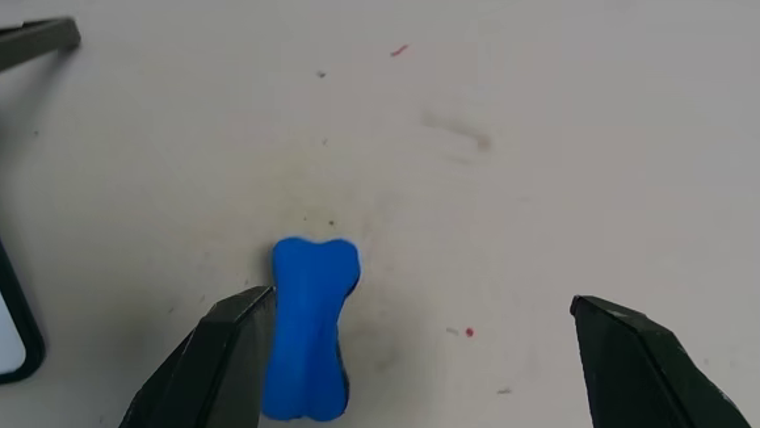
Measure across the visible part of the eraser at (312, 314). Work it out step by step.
True size ≈ 6.2 cm
Endpoints: (305, 417), (317, 242)
Size in pixels = √((317 - 305)² + (417 - 242)²) = 175 px
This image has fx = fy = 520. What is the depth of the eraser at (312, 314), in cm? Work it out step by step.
Depth = focal length × true size / size in pixels = 520 × 6.2 / 175 = 18.4 cm
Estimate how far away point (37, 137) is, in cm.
22.5
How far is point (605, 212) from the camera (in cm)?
20.9
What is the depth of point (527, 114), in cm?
22.6
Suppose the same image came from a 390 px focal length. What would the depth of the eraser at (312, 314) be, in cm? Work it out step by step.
Depth = focal length × true size / size in pixels = 390 × 6.2 / 175 = 13.8 cm
